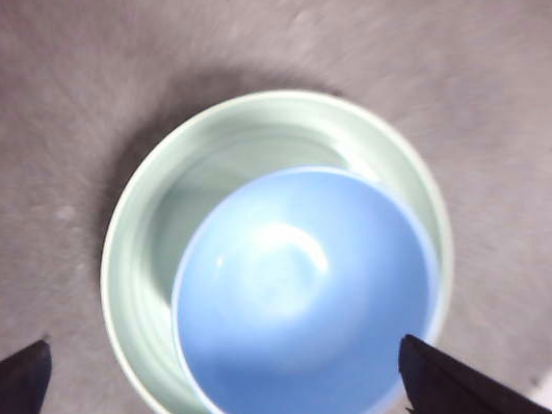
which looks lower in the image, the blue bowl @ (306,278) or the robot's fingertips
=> the robot's fingertips
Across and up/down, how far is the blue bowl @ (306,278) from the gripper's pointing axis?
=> 1.8 inches to the right, then 2.0 inches down
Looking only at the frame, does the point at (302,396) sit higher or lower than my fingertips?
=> lower
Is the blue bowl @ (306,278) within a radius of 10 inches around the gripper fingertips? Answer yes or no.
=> yes
